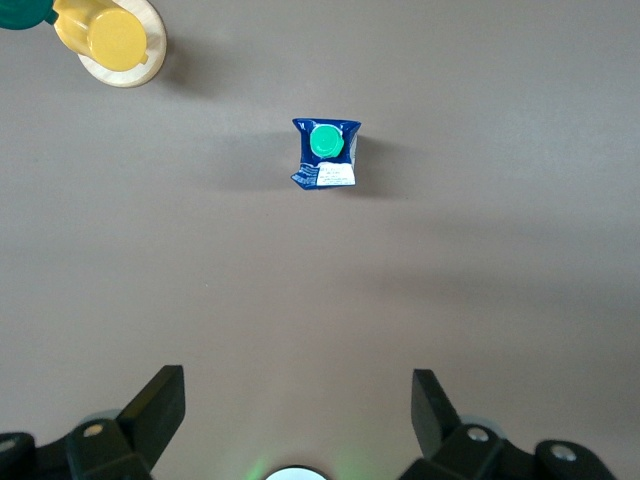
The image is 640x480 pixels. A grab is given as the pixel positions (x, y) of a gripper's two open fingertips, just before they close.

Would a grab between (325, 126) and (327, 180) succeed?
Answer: No

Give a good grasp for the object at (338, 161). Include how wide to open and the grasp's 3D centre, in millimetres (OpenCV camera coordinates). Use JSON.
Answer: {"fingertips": [[292, 153], [362, 156]], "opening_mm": 74, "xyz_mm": [4, -95, 410]}

